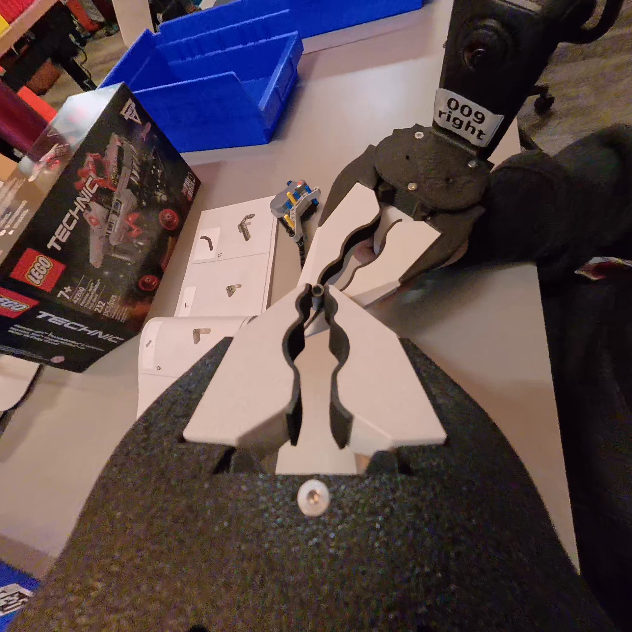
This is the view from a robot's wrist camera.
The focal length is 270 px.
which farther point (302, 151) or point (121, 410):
point (302, 151)
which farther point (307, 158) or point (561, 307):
point (307, 158)
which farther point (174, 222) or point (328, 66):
point (328, 66)
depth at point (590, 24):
939mm
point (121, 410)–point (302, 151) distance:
414mm
